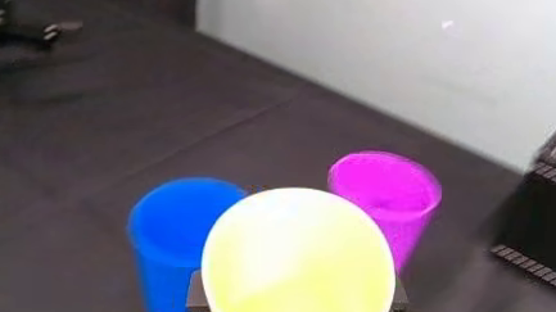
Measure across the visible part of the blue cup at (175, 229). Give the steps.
Actual size ≈ 6.9 cm
Opposite edges: (142, 295), (201, 178)
Size in pixels = √((201 - 142)² + (295 - 178)²) = 131 px
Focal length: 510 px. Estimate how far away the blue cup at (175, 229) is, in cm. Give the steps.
Distance from the camera = focal length × actual size / size in pixels = 510 × 6.9 / 131 = 26.9 cm
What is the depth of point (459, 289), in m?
0.347
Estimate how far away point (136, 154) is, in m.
0.445
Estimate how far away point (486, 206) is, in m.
0.435
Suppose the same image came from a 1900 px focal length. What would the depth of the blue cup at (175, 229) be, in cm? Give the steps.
Distance from the camera = focal length × actual size / size in pixels = 1900 × 6.9 / 131 = 100.1 cm
